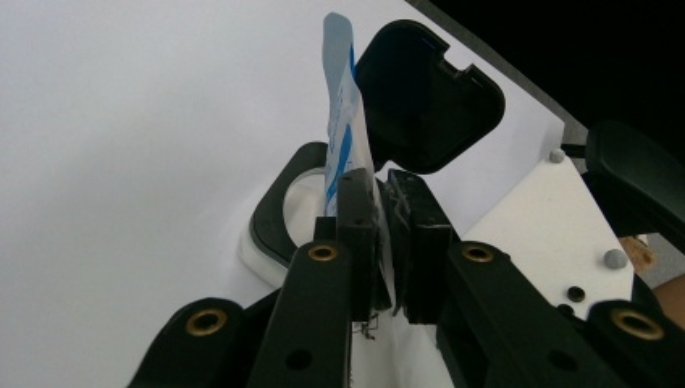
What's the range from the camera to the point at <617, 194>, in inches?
Looks like 15.3 in.
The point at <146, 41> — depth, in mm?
I'd estimate 280 mm.
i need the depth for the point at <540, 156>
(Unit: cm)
Roughly 41.6 cm.
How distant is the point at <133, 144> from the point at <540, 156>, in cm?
It comes to 42.2 cm.
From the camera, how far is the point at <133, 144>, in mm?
About 248 mm from the camera.
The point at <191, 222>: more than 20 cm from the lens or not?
yes
